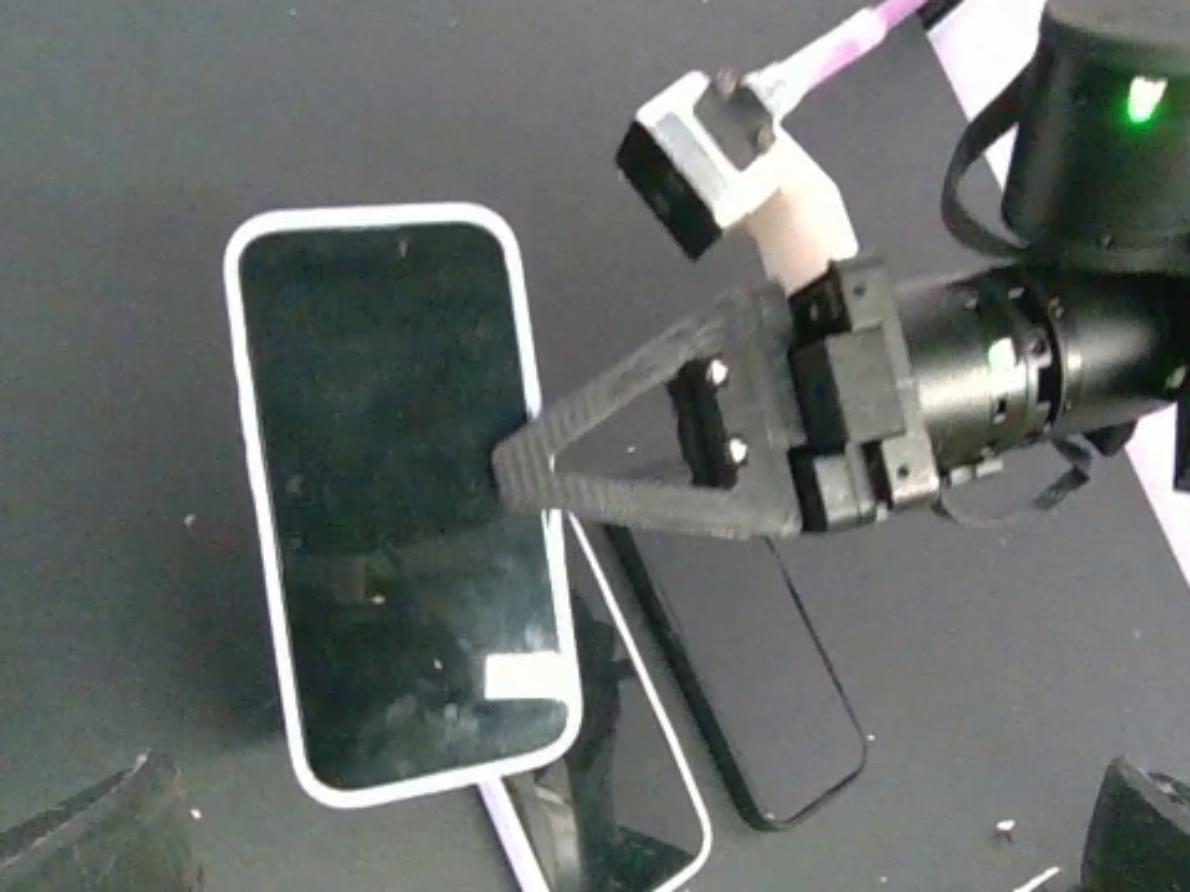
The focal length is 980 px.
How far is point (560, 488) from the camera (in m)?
0.256
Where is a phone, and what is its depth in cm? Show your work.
Pixel: (381, 344)
Edges: (363, 207), (448, 789)
Size in the image = sqrt((448 - 363)^2 + (789 - 207)^2) = 588 px
Actual size: about 15.2 cm
Distance from the camera = focal length * actual size / size in the image = 980 * 15.2 / 588 = 25.3 cm
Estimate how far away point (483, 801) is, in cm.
31.6
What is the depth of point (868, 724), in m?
0.443
